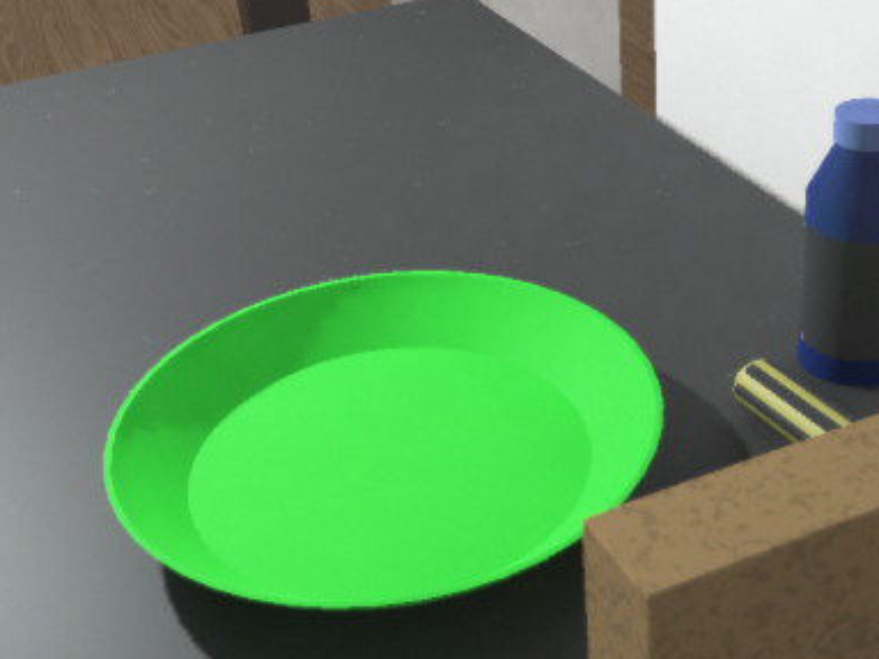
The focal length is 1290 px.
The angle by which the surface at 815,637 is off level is 90°.
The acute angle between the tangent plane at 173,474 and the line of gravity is 49°.
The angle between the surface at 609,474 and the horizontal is 42°.
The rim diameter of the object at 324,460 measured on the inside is 0.243 metres.
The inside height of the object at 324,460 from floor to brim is 0.028 metres.
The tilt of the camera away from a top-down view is 58°.
